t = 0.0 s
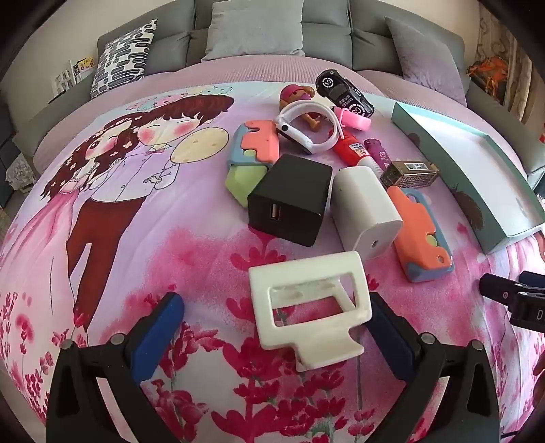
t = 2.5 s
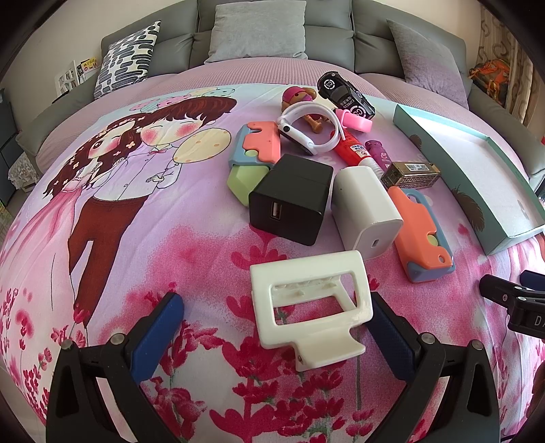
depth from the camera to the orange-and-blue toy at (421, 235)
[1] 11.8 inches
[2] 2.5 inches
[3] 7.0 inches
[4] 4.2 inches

[4]

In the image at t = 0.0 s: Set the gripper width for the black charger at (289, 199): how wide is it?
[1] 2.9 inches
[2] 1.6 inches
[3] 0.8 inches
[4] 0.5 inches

[2]

